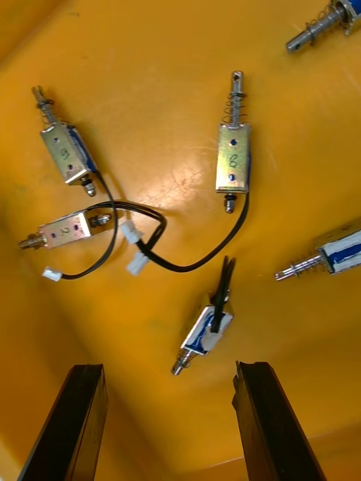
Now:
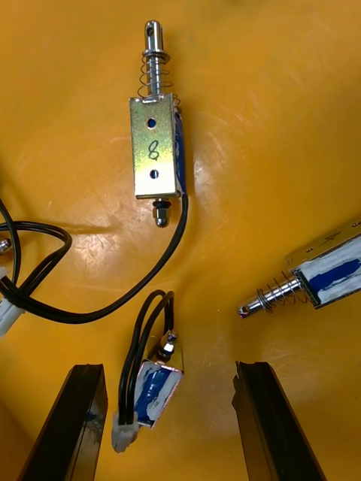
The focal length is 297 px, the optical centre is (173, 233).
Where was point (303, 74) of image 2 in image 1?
[338, 116]
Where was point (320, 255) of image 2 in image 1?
[337, 239]
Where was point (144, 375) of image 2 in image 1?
[205, 316]
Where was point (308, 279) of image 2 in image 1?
[328, 255]
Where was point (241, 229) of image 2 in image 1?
[282, 218]
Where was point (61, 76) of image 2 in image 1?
[161, 98]
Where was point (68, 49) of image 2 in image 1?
[169, 80]
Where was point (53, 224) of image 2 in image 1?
[142, 205]
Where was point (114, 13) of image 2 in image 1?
[207, 58]
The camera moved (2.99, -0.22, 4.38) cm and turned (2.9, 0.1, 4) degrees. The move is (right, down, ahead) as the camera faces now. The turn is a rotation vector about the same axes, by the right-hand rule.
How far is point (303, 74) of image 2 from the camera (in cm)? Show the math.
Same point in image 1: (338, 116)
Lens distortion: small
Without the rotation = (338, 116) rotated by (-2.9, -0.1, -4) degrees = (326, 122)
Disparity in y = 122 - 74 = 48 px
Pixels from centre = 122 - 233 = -111 px
Depth = (focal length * move down - pixels from centre * move ahead) / disparity = (297 * (-0.22) - (-111) * 4.38) / 48 = (-65.34 - (-486.18)) / 48 = 420.84 / 48 = 8.8 cm
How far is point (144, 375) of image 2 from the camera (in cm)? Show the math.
Same point in image 1: (205, 316)
Lens distortion: small
Without the rotation = (205, 316) rotated by (-2.9, -0.1, -4) degrees = (211, 330)
Disparity in x = 211 - 144 = 67 px
Pixels from centre = 211 - 173 = 38 px
Depth = (focal length * move right - pixels from centre * move ahead) / disparity = (297 * 2.99 - 38 * 4.38) / 67 = (888.03 - 166.44) / 67 = 721.59 / 67 = 10.8 cm
